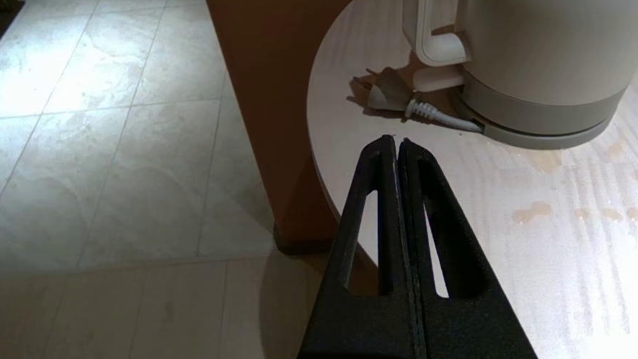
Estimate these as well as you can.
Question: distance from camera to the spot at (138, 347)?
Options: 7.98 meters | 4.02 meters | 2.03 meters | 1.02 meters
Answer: 1.02 meters

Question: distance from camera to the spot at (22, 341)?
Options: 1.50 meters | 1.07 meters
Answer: 1.07 meters

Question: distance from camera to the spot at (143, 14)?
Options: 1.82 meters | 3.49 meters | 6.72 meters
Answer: 1.82 meters

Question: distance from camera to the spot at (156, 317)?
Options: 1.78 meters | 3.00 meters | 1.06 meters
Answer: 1.06 meters

